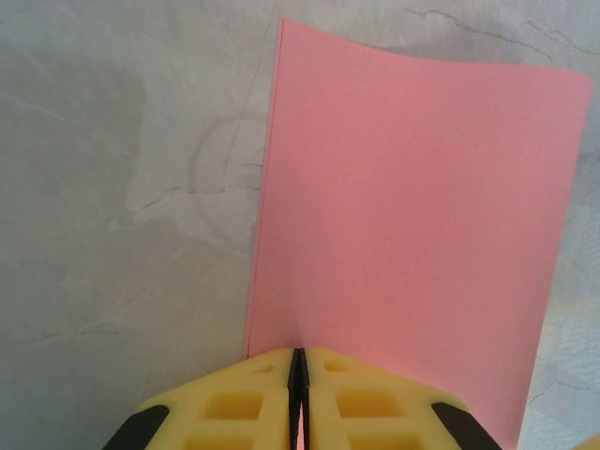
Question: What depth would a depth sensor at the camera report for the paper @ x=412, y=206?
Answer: 101 mm

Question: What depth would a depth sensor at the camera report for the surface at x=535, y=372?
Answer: 182 mm

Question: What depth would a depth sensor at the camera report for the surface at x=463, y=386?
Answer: 142 mm

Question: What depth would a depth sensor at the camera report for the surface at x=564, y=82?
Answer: 135 mm

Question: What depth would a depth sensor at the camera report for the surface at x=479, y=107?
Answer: 109 mm

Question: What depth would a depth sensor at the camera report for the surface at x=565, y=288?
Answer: 178 mm

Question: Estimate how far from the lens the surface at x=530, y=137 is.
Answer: 128 mm

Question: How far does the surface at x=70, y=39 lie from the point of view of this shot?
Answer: 55 mm

